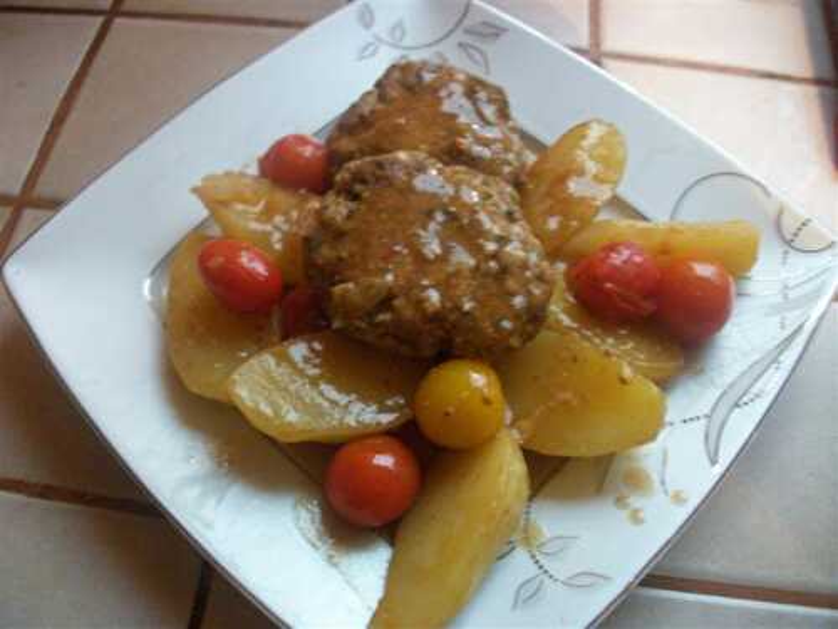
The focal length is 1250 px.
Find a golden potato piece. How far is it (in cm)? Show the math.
Pixel: (324, 389)
Edges: (230, 391), (418, 383)
Span in the image = √((418 - 230)² + (391 - 383)²) = 188 px
Real span ≈ 6.3 cm
Depth = focal length · real span / span in the image = 1250 · 6.3 / 188 = 41.9 cm
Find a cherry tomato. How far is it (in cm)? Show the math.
Pixel: (372, 480)
Edges: (331, 504), (414, 457)
Span in the image = √((414 - 331)² + (504 - 457)²) = 95 px
Real span ≈ 3.1 cm
Depth = focal length · real span / span in the image = 1250 · 3.1 / 95 = 40.8 cm
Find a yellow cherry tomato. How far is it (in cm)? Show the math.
Pixel: (460, 405)
Edges: (423, 430), (498, 379)
Span in the image = √((498 - 423)² + (430 - 379)²) = 91 px
Real span ≈ 2.9 cm
Depth = focal length · real span / span in the image = 1250 · 2.9 / 91 = 39.8 cm
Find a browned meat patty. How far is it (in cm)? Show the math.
Pixel: (428, 259)
Edges: (320, 215), (545, 306)
Span in the image = √((545 - 320)² + (306 - 215)²) = 243 px
Real span ≈ 8.2 cm
Depth = focal length · real span / span in the image = 1250 · 8.2 / 243 = 42.2 cm
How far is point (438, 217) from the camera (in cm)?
42.9
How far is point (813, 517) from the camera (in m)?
0.436
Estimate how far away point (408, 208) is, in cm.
43.1
